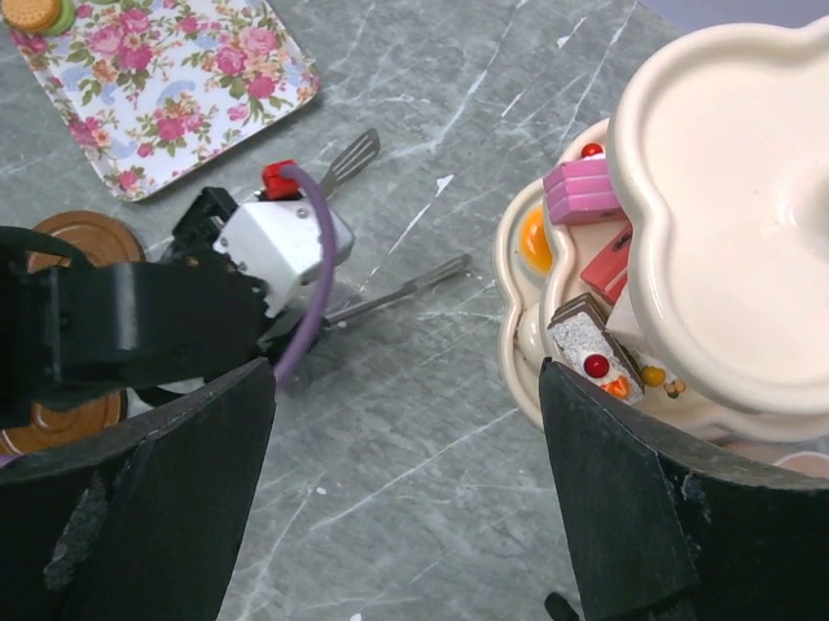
The picture puts the small cake @ (x=579, y=197) at a depth of 30.7 centimetres.
In the left-right direction, the small cake @ (x=579, y=197) is displaced from the claw by 9.8 centimetres to the right.
